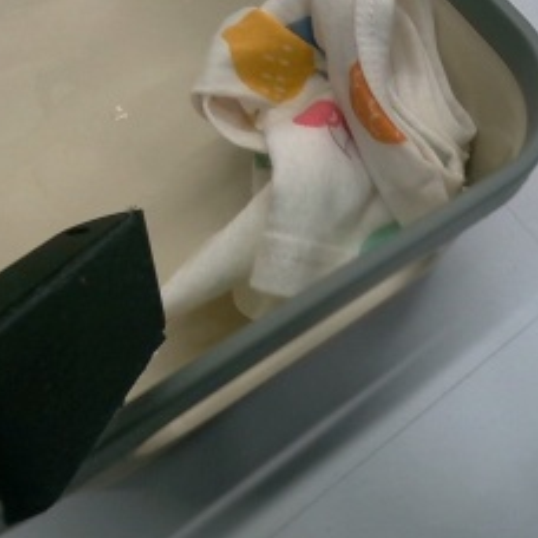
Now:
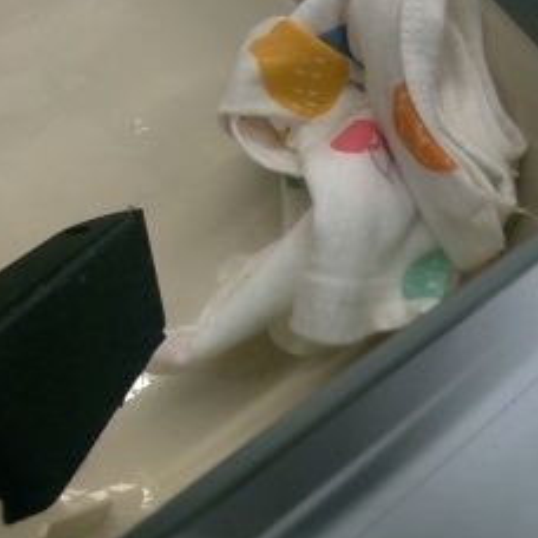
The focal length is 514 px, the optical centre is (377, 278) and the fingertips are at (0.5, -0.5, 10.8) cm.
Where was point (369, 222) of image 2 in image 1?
[325, 189]
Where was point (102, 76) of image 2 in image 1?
[86, 67]
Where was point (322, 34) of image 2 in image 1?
[289, 24]
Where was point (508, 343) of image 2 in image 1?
[463, 321]
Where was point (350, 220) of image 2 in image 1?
[307, 184]
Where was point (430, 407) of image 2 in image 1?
[387, 379]
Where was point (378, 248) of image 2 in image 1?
[335, 216]
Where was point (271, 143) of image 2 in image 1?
[241, 125]
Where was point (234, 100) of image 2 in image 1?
[207, 81]
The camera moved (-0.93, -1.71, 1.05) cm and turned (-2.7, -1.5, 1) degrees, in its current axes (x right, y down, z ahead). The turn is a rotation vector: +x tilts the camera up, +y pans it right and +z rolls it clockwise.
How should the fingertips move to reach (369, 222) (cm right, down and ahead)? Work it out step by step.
Same point in image 1: (325, 189)
Lens distortion: small
Without the rotation = (325, 189) rotated by (2.7, 1.5, -1) degrees = (336, 165)
Shift in y = 165 - 222 = -57 px
Pixels from centre = 165 - 278 = -113 px
Depth = (focal length * move down - pixels from centre * move ahead) / shift = (514 * (-1.71) - (-113) * 1.05) / (-57) = (-878.94 - (-118.65)) / (-57) = -760.29 / (-57) = 13.3 cm
Right of the camera = (x - centre x) * depth / focal length = (369 - 377) * 13.3 / 514 = -0.2 cm
Down from the camera = (y - centre y) * depth / focal length = (222 - 278) * 13.3 / 514 = -1.4 cm
Offset = (right, down, depth) - fingertips = (-0.2, -1.4, 13.3) - (0.5, -0.5, 10.8) = (-0.7, -0.9, 2.5) cm
Is that point where the fingertips would close? no
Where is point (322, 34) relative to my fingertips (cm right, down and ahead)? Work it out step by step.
Same point in image 1: (289, 24)
Lens distortion: small
Without the rotation = (289, 24) rotated by (2.7, 1.5, -1) degrees = (296, -4)
Shift in y = -4 - 34 = -38 px
Pixels from centre = -4 - 278 = -282 px
Depth = (focal length * move down - pixels from centre * move ahead) / shift = (514 * (-1.71) - (-282) * 1.05) / (-38) = (-878.94 - (-296.1)) / (-38) = -582.84 / (-38) = 15.3 cm
Right of the camera = (x - centre x) * depth / focal length = (322 - 377) * 15.3 / 514 = -1.6 cm
Down from the camera = (y - centre y) * depth / focal length = (34 - 278) * 15.3 / 514 = -7.3 cm
Offset = (right, down, depth) - fingertips = (-1.6, -7.3, 15.3) - (0.5, -0.5, 10.8) = (-2.1, -6.8, 4.5) cm
Is that point where the fingertips would close? no
